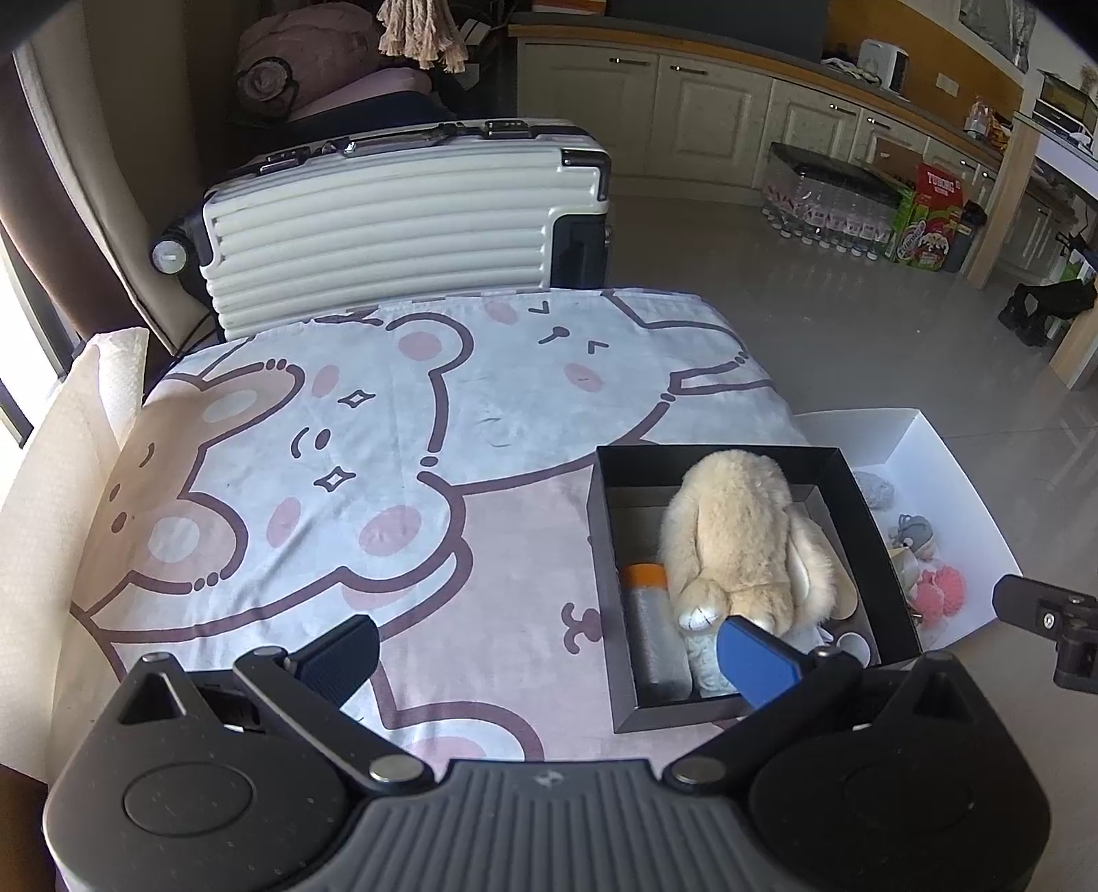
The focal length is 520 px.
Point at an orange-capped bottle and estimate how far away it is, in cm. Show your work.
Location: (652, 625)
Edges: (627, 638), (677, 630)
Apparent size = √((677 - 627)² + (638 - 630)²) = 51 px
True size ≈ 3.1 cm
Distance = focal length × true size / apparent size = 520 × 3.1 / 51 = 31.6 cm
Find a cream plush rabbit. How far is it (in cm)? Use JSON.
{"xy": [742, 536], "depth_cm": 30.2}
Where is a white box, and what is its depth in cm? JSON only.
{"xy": [961, 481], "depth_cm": 52.3}
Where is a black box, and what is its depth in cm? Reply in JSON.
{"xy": [604, 536], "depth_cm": 31.9}
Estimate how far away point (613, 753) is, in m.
0.289
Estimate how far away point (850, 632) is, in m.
0.313
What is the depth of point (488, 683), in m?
0.315
